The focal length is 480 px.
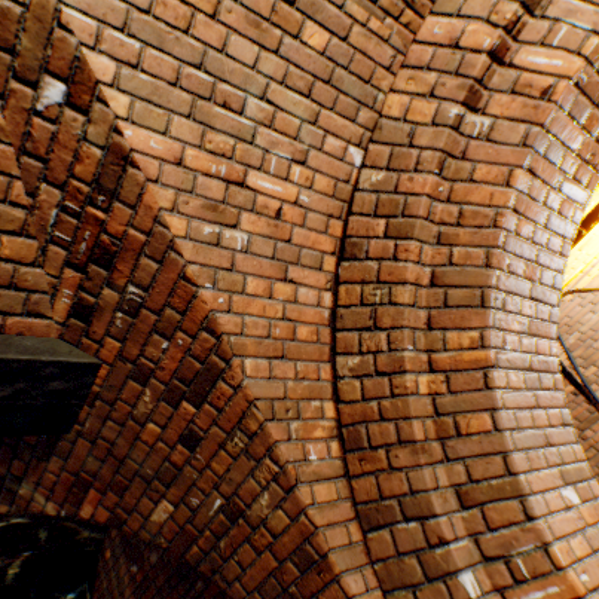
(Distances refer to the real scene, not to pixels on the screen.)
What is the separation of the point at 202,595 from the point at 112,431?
157 centimetres

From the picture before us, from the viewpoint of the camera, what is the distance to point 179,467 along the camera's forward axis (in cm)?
232

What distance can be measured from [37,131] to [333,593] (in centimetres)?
219

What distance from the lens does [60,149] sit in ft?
5.68

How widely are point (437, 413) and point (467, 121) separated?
127 centimetres

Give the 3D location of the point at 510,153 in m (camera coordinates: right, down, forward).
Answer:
(0.84, -0.59, 2.07)

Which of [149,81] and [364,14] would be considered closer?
[149,81]

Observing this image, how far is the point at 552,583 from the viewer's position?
1.73 meters

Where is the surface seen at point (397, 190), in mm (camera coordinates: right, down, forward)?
(434, -491, 2258)

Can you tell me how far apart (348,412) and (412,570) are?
685 millimetres

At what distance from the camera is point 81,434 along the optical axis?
242cm

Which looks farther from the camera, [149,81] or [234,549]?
[234,549]

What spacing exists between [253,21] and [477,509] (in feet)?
6.98

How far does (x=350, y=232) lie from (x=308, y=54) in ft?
2.68

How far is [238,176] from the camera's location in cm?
207

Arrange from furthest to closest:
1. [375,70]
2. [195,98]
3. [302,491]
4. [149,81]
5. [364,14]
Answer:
[375,70] → [364,14] → [302,491] → [195,98] → [149,81]

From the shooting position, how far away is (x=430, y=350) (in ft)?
7.13

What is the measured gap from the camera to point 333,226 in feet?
8.19

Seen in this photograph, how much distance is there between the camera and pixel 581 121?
2145 mm

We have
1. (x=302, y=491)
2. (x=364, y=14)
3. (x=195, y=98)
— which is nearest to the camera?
(x=195, y=98)

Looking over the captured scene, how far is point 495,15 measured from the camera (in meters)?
2.04

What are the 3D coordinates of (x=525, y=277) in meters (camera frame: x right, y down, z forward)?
(0.99, -0.09, 2.26)

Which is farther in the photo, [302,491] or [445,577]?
[302,491]
